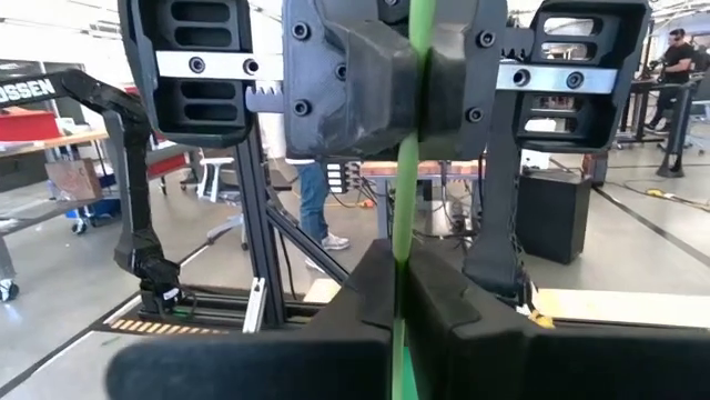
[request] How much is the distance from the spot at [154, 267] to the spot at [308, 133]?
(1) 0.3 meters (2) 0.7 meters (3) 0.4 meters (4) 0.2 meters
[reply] (2)
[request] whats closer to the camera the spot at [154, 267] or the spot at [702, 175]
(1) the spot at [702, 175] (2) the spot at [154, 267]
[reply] (2)
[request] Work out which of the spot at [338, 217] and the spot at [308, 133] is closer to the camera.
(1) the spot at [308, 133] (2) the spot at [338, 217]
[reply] (1)
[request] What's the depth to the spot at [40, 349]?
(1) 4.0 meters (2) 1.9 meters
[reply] (2)
